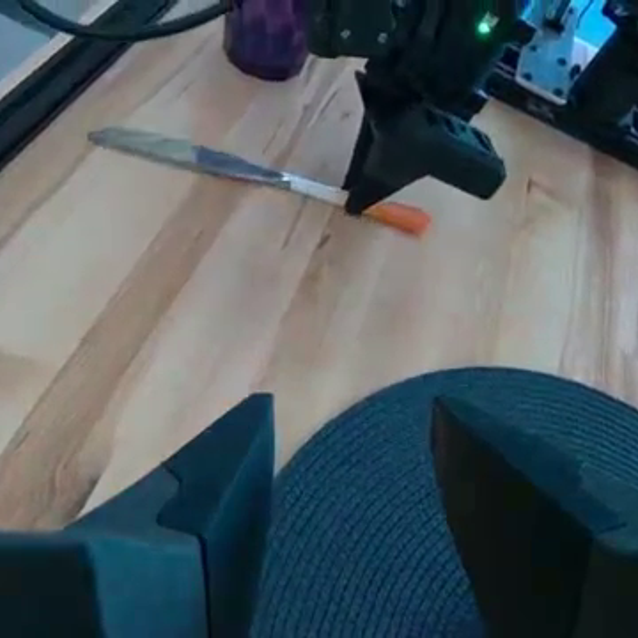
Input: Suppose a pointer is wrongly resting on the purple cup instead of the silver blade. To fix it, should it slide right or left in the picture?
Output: Left.
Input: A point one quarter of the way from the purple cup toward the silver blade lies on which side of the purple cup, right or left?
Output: Left.
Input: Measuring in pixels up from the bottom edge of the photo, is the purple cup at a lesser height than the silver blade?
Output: No.
